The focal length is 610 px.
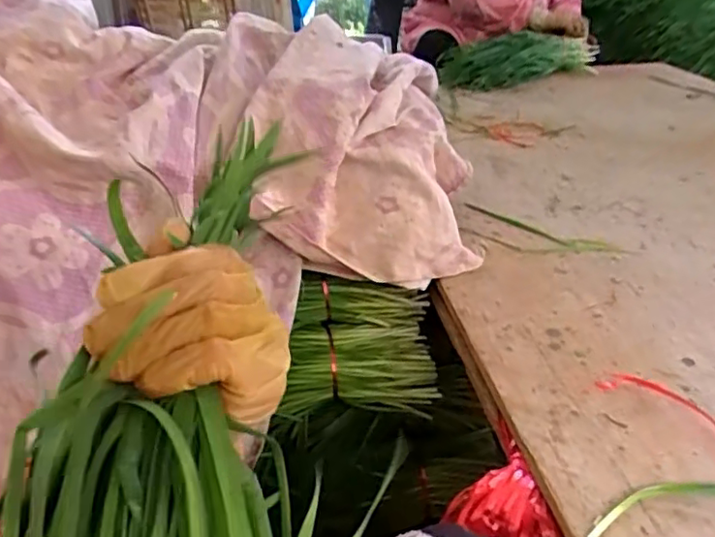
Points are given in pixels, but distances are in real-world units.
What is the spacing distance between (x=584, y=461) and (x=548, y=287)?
243 mm

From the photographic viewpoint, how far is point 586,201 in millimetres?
860

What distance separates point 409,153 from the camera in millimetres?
656

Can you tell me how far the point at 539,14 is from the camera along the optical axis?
1.52 metres

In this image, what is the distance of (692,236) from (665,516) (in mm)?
469

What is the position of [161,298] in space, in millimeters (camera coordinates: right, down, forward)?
(-80, 12, 249)

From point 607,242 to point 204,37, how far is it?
559 mm

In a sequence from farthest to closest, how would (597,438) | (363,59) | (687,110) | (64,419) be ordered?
1. (687,110)
2. (363,59)
3. (597,438)
4. (64,419)

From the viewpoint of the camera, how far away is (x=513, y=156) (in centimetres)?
101.9

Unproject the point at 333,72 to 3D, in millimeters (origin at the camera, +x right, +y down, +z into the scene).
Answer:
(-26, -217, 678)

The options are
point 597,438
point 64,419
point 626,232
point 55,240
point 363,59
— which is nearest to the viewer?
point 64,419

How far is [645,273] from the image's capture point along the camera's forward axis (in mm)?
685

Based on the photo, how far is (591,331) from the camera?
58.7 centimetres

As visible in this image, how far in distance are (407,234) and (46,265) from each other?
349 millimetres

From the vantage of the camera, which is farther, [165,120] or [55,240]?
[165,120]

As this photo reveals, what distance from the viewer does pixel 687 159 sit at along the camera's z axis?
39.37 inches

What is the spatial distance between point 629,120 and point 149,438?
1147mm

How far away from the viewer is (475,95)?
132.7 centimetres

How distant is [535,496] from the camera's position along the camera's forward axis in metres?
0.43

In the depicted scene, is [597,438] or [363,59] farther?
[363,59]

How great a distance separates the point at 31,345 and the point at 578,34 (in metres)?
1.36

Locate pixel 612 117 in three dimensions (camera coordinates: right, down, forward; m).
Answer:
(0.483, -0.285, 1.157)

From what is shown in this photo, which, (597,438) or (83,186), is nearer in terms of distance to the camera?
(597,438)
